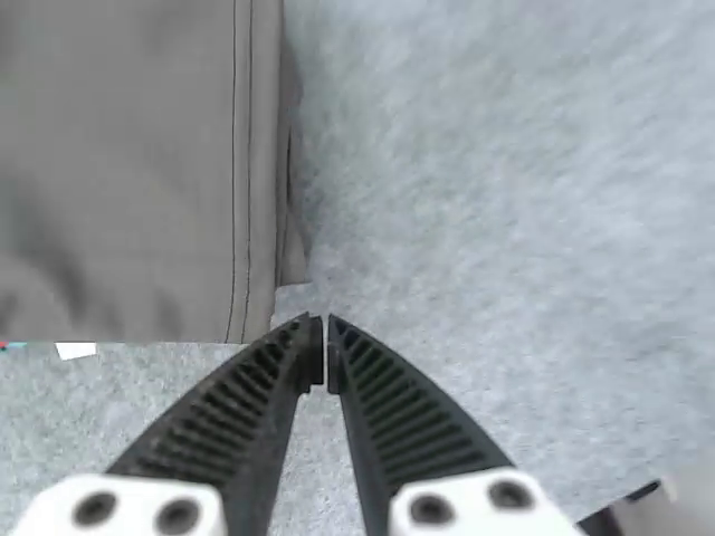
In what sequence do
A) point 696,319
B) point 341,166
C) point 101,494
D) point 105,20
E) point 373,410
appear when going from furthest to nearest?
point 696,319 → point 341,166 → point 105,20 → point 373,410 → point 101,494

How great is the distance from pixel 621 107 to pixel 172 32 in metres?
0.21

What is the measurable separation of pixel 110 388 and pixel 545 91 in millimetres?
266

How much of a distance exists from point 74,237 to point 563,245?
0.757 feet

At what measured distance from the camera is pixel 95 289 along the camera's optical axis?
0.20 metres

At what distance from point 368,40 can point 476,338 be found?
0.529 ft

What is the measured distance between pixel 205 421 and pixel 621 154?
25.2cm

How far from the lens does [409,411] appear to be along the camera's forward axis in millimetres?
97

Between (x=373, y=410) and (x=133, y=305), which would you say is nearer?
(x=373, y=410)

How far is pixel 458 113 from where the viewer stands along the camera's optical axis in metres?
0.25

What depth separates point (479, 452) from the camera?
87 mm

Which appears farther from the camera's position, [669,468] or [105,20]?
[669,468]

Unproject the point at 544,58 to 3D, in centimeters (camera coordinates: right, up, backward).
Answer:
(9.5, 10.0, -25.1)

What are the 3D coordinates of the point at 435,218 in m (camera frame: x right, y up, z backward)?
(0.043, 0.023, -0.260)

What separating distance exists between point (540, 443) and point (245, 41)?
25.4cm

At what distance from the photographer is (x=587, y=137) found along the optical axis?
0.852ft

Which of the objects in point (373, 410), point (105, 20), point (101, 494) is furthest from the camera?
point (105, 20)

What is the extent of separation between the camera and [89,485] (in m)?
0.07

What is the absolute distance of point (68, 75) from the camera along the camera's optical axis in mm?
190

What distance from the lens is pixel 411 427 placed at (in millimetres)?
93

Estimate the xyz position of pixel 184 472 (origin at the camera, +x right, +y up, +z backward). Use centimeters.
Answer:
(-2.7, -3.4, -8.1)

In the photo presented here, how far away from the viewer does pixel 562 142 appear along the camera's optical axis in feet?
0.85

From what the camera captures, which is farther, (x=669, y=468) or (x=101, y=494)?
(x=669, y=468)
